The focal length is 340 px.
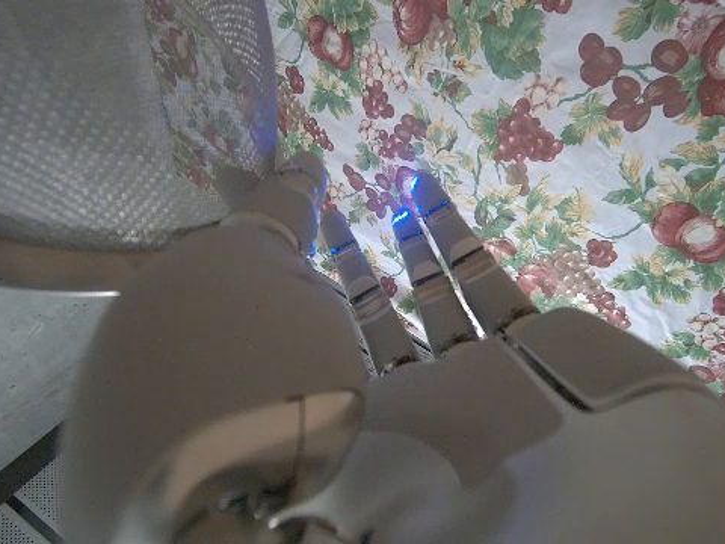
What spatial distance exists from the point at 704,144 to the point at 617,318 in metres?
0.247

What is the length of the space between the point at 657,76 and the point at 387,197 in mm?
414

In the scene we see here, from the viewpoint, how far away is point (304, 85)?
0.638 m

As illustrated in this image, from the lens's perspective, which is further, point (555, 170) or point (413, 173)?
point (413, 173)

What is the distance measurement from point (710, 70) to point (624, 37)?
9.3 cm

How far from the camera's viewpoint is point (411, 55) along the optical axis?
0.499m

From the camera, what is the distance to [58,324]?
3.268ft

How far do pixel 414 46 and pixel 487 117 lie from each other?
0.141 metres

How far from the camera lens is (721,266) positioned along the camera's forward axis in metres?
0.394

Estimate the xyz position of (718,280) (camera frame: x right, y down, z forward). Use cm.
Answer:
(47.1, 1.0, 40.2)

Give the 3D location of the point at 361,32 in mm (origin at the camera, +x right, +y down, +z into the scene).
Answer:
(2, -337, 528)

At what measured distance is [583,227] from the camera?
1.535 ft

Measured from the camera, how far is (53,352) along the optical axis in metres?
1.020

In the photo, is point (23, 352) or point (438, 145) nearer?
point (438, 145)

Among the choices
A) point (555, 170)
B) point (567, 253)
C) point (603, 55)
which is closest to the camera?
point (603, 55)

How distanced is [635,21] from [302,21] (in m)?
0.474

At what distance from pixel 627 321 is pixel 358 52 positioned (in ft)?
1.886

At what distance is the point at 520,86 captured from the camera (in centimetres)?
43.7

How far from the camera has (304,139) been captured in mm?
700

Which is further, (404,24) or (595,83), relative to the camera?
(404,24)

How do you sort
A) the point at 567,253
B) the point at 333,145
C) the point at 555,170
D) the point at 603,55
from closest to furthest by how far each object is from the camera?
the point at 603,55 → the point at 555,170 → the point at 567,253 → the point at 333,145

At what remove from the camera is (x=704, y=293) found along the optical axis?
41.8 centimetres

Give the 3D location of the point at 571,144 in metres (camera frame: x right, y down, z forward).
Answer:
(0.281, -0.157, 0.430)
